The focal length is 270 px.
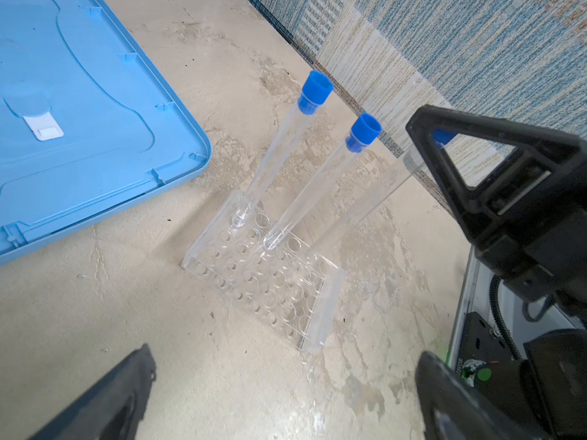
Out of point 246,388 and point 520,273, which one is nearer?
point 520,273

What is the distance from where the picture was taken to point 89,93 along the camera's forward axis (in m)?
0.258

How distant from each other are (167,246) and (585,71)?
0.546 metres

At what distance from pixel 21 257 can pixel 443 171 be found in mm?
289

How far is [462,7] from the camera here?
0.398m

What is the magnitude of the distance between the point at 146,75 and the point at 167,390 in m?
0.301

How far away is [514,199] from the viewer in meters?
0.145

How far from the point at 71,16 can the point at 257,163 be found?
257 millimetres

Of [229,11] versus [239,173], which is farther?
[229,11]

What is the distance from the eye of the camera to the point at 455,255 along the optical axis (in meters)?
0.445

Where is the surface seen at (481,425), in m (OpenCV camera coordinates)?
(0.045, 0.046, 0.067)

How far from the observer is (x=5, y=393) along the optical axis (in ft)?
0.507

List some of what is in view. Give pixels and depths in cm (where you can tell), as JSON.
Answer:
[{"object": "blue lid", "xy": [39, 105], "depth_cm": 22.9}, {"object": "clear rack", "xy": [268, 281]}]

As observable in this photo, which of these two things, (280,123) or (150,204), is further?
(280,123)

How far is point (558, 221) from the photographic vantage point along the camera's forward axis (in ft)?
0.420

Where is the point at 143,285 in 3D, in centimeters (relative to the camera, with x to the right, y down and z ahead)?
(-12.0, 4.9, 21.3)

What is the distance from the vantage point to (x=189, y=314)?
22.0 centimetres

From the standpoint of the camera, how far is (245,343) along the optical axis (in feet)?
0.757
